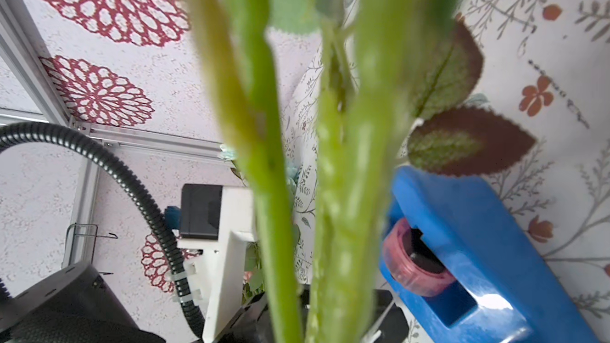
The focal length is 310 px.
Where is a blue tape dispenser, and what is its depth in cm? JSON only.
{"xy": [481, 291], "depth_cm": 12.3}
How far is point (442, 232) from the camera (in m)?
0.132
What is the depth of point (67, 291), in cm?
16.6
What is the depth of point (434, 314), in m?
0.140
